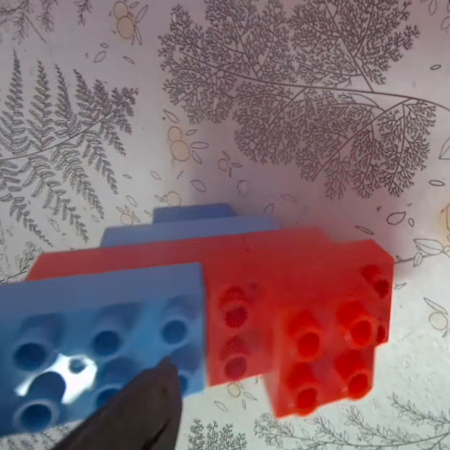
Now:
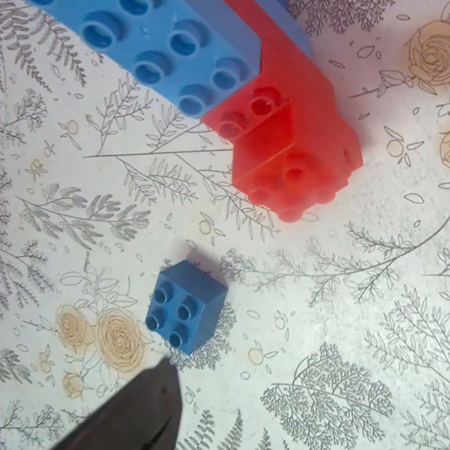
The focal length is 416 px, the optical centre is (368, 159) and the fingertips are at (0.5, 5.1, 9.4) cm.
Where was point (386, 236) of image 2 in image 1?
[436, 410]
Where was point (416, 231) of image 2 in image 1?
out of view
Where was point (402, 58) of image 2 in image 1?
[438, 227]
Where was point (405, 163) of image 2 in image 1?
out of view
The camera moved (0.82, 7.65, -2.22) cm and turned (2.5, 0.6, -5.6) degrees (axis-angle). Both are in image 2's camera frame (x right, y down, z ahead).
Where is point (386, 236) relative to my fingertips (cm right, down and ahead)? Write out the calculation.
Same point in image 1: (436, 410)
Lens distortion: small
Corrected for the turn = (436, 410) rotated by (-2.5, -0.6, 5.6) degrees = (407, 441)
Disparity in y = 441 - 236 = 205 px
Pixels from centre = 441 - 159 = 282 px
Depth = (focal length * move down - pixels from centre * move ahead) / disparity = (416 * 7.65 - 282 * (-2.22)) / 205 = (3182.4 - (-626.04)) / 205 = 3808.44 / 205 = 18.6 cm
Right of the camera ≈ 0.8 cm
Down from the camera ≈ 3.2 cm
Offset = (right, down, depth) - fingertips = (0.8, 3.2, 18.6) - (0.5, 5.1, 9.4) = (0.3, -1.9, 9.2) cm
If I closed now, would that point be between the fingertips? no
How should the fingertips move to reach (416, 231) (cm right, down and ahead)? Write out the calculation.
Same point in image 1: out of view, so can't triangulate
Estimated depth ≈ 19.1 cm
Right of the camera ≈ 2.2 cm
Down from the camera ≈ 3.1 cm
Offset = (right, down, depth) - fingertips = (2.2, 3.1, 19.1) - (0.5, 5.1, 9.4) = (1.7, -2.0, 9.7) cm
If I closed now, would that point be between the fingertips? no
